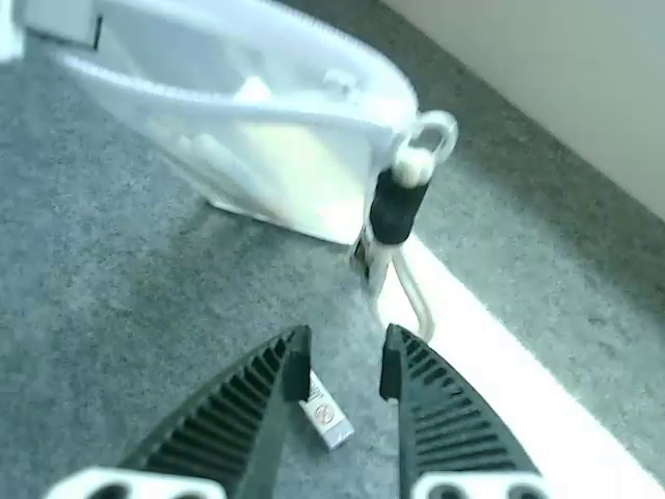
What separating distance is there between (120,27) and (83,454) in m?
0.203

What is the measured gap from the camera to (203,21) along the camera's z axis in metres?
0.149

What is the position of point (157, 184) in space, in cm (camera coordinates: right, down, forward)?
(-13.5, -4.7, 33.7)

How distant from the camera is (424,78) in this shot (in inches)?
18.06

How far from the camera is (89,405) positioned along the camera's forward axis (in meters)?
0.250

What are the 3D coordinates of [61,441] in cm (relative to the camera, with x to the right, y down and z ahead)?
(-14.5, 9.7, 23.9)

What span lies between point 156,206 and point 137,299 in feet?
0.240

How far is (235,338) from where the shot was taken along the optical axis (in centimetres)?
28.2

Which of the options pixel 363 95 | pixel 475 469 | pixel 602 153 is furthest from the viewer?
pixel 602 153

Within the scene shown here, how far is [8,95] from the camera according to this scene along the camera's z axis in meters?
0.365

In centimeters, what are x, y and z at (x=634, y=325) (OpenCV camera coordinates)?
(20.5, 5.4, 33.3)

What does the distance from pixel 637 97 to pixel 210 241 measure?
34.5 centimetres

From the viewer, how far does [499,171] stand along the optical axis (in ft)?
1.318

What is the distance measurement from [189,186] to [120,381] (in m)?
0.144

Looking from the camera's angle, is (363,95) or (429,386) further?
(363,95)

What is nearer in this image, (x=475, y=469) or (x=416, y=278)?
(x=475, y=469)

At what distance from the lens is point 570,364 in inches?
12.13

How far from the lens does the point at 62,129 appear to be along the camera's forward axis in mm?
353

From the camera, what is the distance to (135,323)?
0.913ft

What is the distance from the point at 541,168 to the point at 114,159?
34.8 cm

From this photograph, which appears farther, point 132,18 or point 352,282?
point 352,282

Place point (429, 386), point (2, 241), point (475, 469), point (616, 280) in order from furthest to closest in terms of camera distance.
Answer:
point (616, 280), point (2, 241), point (429, 386), point (475, 469)

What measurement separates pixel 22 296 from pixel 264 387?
0.801 feet
